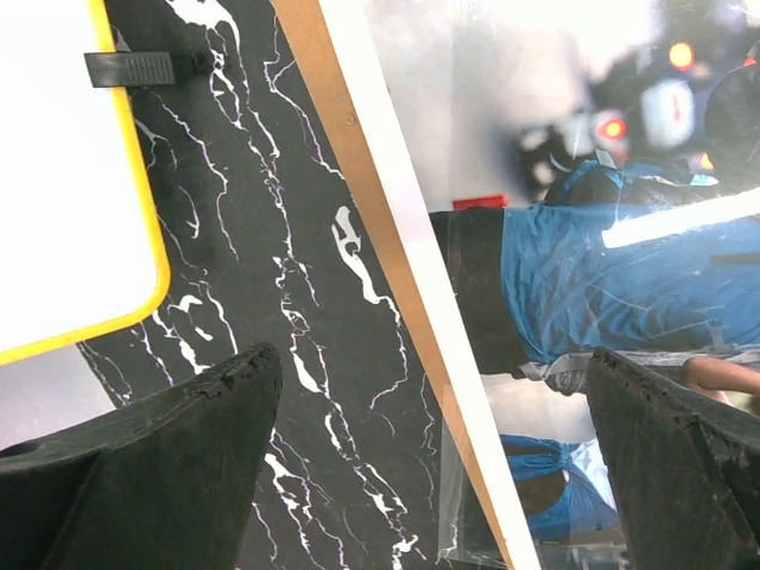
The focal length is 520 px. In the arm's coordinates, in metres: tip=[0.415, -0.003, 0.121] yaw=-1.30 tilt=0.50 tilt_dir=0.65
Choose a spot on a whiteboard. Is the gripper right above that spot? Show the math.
Whiteboard: at (55, 249)
Going straight down, the gripper lands at: (476, 244)
Error right in the picture: about -0.179 m
Error up in the picture: about 0.003 m
Picture right, in the arm's axes = (cos(yaw), sin(yaw)) = (cos(-1.30), sin(-1.30)) = (0.267, -0.964)
Picture up, in the arm's axes = (-sin(yaw), cos(yaw)) = (0.964, 0.267)
Move = error right * picture right + error up * picture up = -0.179 * (0.267, -0.964) + 0.003 * (0.964, 0.267) = (-0.045, 0.173) m
New position = tip + move = (0.415, -0.003) + (-0.045, 0.173) = (0.370, 0.170) m
Length of the move = sqrt((-0.045)^2 + 0.173^2) = 0.179 m
Lined up (within 0.02 m)? 0.179 >= 0.02, so no
